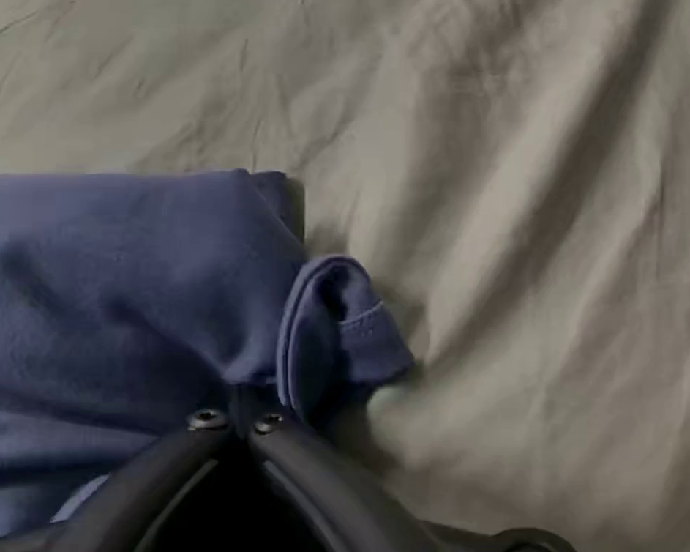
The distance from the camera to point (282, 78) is 13.5 centimeters.
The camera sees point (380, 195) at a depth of 11.9 centimeters.
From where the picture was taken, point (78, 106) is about 14.8 centimeters away.
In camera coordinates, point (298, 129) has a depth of 12.9 centimeters.
